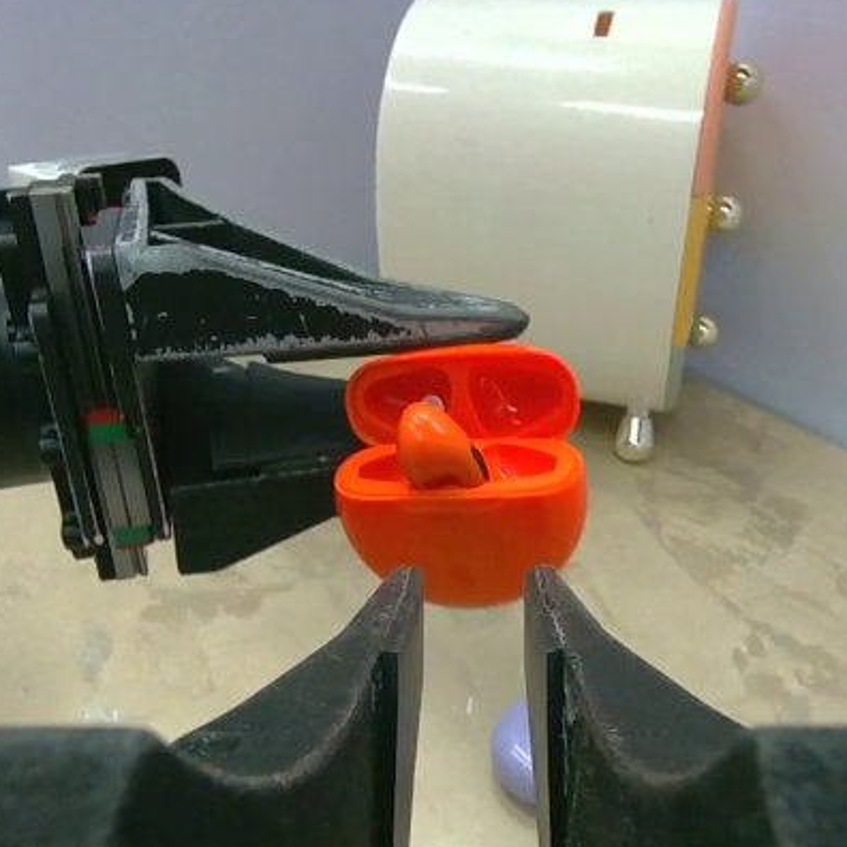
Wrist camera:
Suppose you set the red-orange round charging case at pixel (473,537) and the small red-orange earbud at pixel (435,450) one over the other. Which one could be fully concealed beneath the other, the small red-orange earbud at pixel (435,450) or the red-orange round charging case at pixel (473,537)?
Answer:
the small red-orange earbud
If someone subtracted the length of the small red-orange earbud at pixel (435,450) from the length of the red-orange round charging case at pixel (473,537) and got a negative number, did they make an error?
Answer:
yes
